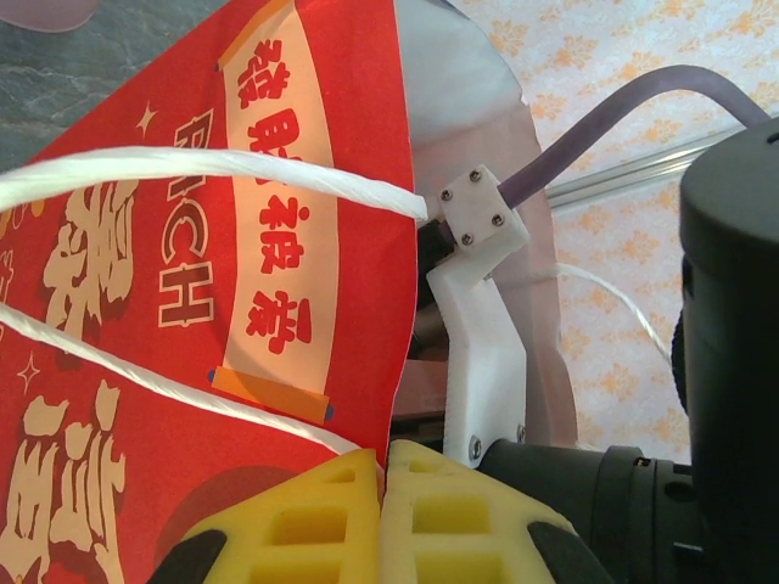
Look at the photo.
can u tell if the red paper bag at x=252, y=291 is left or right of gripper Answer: Left, no doubt.
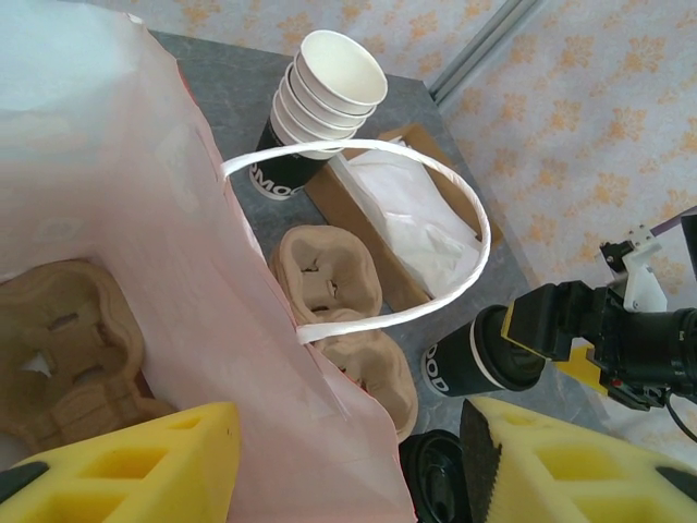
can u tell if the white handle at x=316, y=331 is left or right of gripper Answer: Left, no doubt.
